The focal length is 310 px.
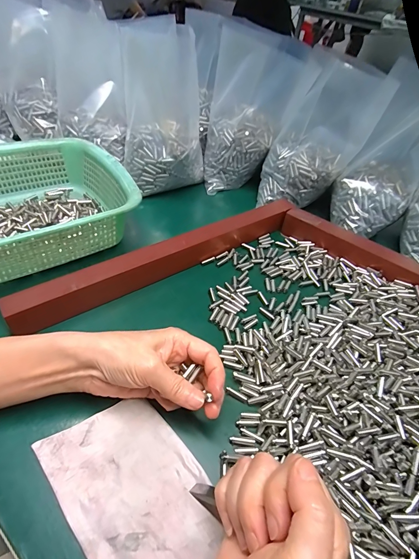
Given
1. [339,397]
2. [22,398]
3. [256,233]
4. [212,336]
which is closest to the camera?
[22,398]

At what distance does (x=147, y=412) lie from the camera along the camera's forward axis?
0.27 metres

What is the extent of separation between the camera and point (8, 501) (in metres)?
0.21

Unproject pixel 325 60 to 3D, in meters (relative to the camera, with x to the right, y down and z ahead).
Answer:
(0.159, -0.298, 0.424)

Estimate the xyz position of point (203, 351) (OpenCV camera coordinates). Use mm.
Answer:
(-5, 60, 255)

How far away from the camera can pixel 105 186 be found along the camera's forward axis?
0.46 metres

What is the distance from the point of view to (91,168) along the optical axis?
18.43 inches

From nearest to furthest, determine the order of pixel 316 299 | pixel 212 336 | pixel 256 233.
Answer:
1. pixel 212 336
2. pixel 316 299
3. pixel 256 233

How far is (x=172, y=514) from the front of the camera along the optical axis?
0.22 metres

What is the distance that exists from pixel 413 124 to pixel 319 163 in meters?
0.12

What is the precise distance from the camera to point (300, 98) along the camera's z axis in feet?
1.50

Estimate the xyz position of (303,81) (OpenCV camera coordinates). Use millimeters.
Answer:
(137, -288, 453)

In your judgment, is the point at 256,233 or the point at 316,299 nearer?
the point at 316,299

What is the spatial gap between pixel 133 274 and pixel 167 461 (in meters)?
0.19

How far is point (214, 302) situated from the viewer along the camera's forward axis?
36.2cm

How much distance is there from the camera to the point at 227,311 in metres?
0.35

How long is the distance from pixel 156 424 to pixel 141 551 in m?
0.08

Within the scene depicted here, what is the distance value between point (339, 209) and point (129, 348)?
37.5cm

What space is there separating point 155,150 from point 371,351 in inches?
15.81

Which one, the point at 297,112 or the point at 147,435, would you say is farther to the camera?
the point at 297,112

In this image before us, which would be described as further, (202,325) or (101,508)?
(202,325)

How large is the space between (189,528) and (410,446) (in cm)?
18.8

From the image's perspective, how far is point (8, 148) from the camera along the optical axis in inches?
17.12
